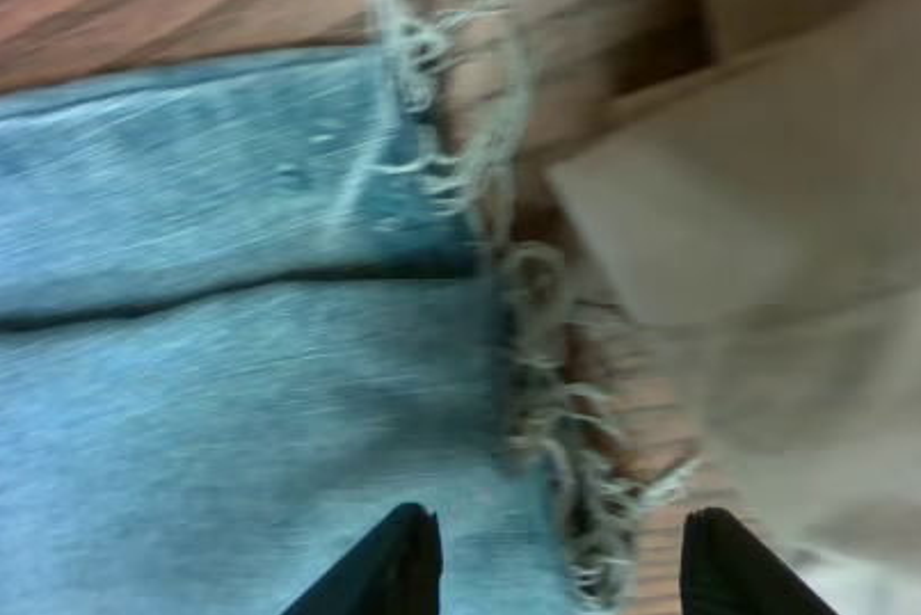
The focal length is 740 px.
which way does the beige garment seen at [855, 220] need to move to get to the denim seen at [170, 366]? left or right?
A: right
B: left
B
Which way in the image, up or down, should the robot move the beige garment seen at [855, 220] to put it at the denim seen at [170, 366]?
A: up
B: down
B
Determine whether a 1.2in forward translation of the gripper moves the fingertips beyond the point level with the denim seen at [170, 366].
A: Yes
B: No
B
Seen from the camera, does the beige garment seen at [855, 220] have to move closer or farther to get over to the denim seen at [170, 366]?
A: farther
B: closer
A
